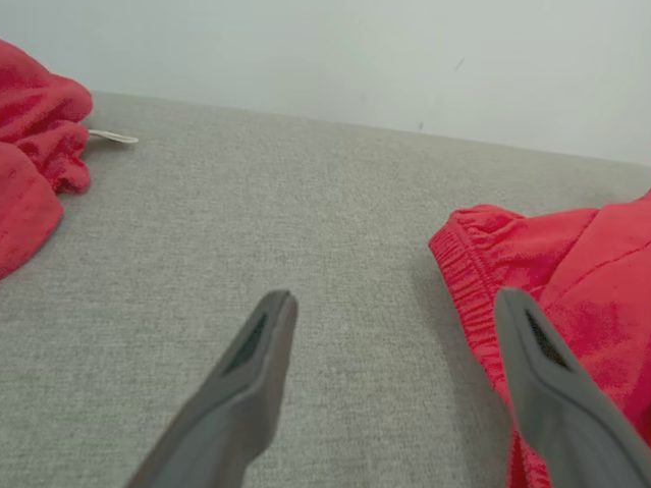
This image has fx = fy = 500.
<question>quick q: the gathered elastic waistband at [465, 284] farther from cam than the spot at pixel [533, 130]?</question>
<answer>No.</answer>
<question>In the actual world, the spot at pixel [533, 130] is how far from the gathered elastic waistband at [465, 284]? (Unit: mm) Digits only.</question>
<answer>610</answer>
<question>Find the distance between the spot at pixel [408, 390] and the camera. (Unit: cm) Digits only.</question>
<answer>18.0</answer>
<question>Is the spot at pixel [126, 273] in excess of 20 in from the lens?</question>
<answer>No.</answer>
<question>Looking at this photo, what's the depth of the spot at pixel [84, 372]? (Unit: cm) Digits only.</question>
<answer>17.4</answer>
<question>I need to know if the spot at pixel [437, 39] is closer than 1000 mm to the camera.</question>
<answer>Yes.</answer>
